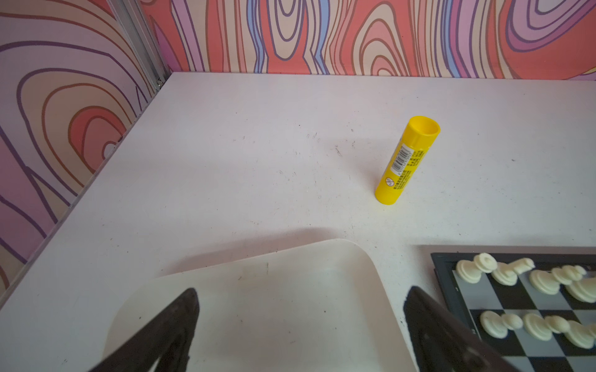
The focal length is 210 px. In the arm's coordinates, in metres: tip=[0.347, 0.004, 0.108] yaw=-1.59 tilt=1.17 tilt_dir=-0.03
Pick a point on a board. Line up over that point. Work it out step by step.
Board: at (535, 355)
Going straight down, the gripper lands at: (294, 334)
Gap right in the picture ≈ 0.169 m
Gap up in the picture ≈ -0.015 m
Picture right, in the arm's axes = (cos(yaw), sin(yaw)) = (cos(-1.59), sin(-1.59)) = (-0.019, -1.000)
Picture up, in the arm's axes = (-sin(yaw), cos(yaw)) = (1.000, -0.019)
Move = gap right × picture right + gap up × picture up = 0.169 × (-0.019, -1.000) + (-0.015) × (1.000, -0.019) = (-0.018, -0.169) m
New position = tip + move = (0.347, 0.004) + (-0.018, -0.169) = (0.329, -0.165) m
Length of the move = √((-0.018)² + (-0.169)²) = 0.170 m
Already lined up (within 0.02 m)? 0.170 ≥ 0.02, so no
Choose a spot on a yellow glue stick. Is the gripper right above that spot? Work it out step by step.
Yellow glue stick: at (423, 129)
Going straight down, the gripper lands at: (294, 334)
Gap right in the picture ≈ 0.108 m
Gap up in the picture ≈ 0.125 m
Picture right, in the arm's axes = (cos(yaw), sin(yaw)) = (cos(-1.59), sin(-1.59)) = (-0.019, -1.000)
Picture up, in the arm's axes = (-sin(yaw), cos(yaw)) = (1.000, -0.019)
Move = gap right × picture right + gap up × picture up = 0.108 × (-0.019, -1.000) + 0.125 × (1.000, -0.019) = (0.123, -0.110) m
New position = tip + move = (0.347, 0.004) + (0.123, -0.110) = (0.470, -0.106) m
Length of the move = √(0.123² + (-0.110)²) = 0.165 m
Lined up (within 0.02 m)? 0.165 ≥ 0.02, so no
